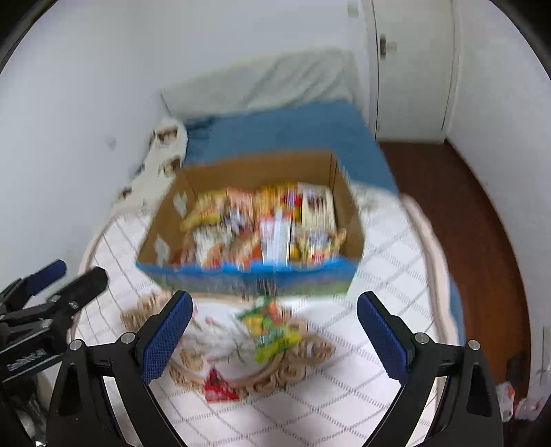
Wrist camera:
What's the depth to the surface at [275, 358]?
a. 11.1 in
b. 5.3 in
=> a
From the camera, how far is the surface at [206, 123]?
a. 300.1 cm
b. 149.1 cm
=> b
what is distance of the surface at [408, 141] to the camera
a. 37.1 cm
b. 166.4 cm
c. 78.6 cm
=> b
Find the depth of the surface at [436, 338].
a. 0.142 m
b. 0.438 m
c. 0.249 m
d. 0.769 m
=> c
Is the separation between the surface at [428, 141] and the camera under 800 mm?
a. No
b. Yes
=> a
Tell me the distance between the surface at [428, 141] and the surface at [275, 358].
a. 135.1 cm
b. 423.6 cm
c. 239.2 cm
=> c
